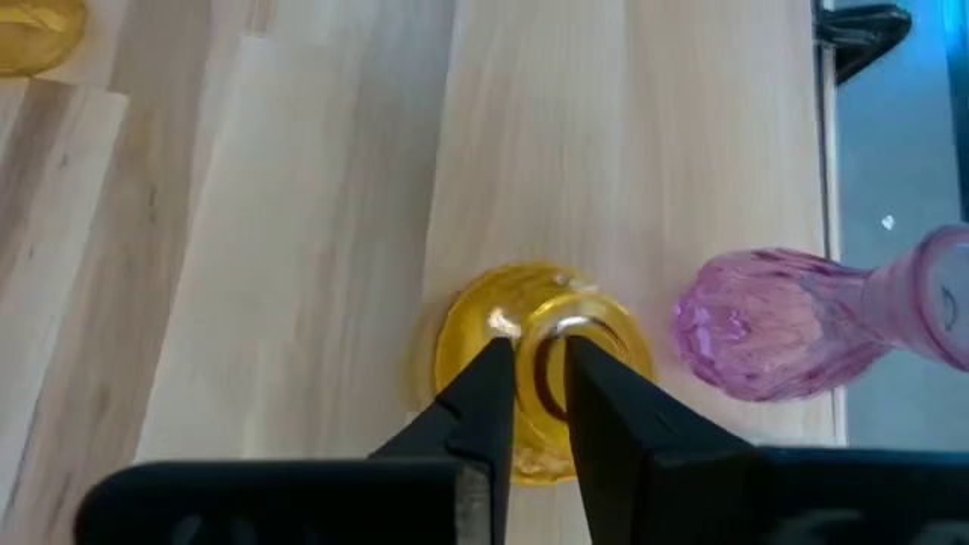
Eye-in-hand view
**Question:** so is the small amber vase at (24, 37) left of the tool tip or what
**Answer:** Yes.

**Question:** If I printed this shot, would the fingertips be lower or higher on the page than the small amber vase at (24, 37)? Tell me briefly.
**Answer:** The fingertips are lower in the shot.

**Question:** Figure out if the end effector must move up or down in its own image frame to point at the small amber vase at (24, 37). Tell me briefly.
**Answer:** Shift up.

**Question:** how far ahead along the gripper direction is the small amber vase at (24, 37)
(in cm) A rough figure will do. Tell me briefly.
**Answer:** Close to 16 centimetres.

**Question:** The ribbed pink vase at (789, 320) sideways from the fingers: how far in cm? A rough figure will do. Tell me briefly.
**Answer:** Around 9 centimetres to the right.

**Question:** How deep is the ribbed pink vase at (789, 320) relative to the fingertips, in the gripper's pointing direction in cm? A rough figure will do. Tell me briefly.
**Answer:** Close to 5 centimetres.

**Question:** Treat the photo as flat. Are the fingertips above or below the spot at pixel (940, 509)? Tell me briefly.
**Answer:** In the photo, the fingertips are above the spot at pixel (940, 509).

